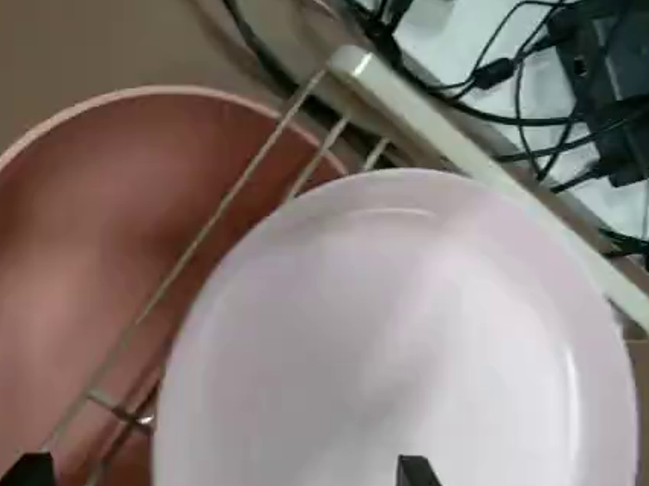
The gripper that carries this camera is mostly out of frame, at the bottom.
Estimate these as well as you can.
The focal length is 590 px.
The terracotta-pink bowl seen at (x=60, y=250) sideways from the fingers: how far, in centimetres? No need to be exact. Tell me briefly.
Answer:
I'd say 10 cm to the left.
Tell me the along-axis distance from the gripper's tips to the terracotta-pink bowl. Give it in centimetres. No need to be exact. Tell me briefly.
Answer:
Close to 16 cm.
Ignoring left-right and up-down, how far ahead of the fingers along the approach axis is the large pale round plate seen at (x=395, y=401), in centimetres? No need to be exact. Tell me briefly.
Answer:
It's 6 cm.
